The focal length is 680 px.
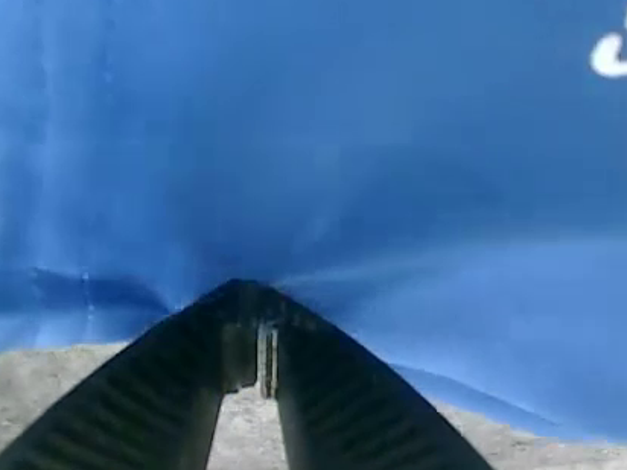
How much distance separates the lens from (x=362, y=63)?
0.107 metres

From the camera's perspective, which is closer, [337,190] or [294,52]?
[294,52]

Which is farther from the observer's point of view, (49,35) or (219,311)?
(219,311)

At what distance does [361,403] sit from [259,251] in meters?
0.040

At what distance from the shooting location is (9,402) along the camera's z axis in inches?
7.42

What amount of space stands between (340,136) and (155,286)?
51mm

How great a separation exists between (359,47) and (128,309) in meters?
0.075

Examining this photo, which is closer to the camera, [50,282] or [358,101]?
[358,101]

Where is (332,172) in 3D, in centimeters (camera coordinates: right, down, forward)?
(0.3, -1.1, 12.3)

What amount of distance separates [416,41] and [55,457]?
0.077 metres

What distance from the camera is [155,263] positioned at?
0.446ft

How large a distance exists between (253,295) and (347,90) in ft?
0.138

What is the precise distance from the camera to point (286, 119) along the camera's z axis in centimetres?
11.5

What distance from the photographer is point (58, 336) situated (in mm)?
145

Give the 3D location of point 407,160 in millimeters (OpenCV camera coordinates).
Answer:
(17, -13, 122)

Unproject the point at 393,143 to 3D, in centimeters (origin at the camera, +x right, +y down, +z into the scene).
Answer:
(1.4, -1.6, 11.9)

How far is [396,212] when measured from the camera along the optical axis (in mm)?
130

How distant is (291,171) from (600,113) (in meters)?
0.054

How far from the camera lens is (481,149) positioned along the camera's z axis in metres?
0.121

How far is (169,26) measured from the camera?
101mm

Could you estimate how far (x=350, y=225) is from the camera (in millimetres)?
132
